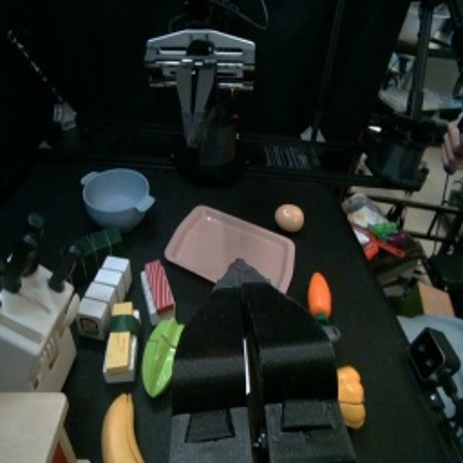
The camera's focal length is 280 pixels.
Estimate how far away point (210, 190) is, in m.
0.618
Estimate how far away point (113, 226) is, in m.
0.477
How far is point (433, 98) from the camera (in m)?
1.048
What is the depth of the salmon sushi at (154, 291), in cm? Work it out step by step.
Actual span: about 3.7 cm
Edges: (144, 295), (170, 287)
Apparent span = sqrt((170 - 144)^2 + (295 - 287)^2) = 27 px
Depth = focal length * actual span / apparent span = 280 * 3.7 / 27 = 38.4 cm
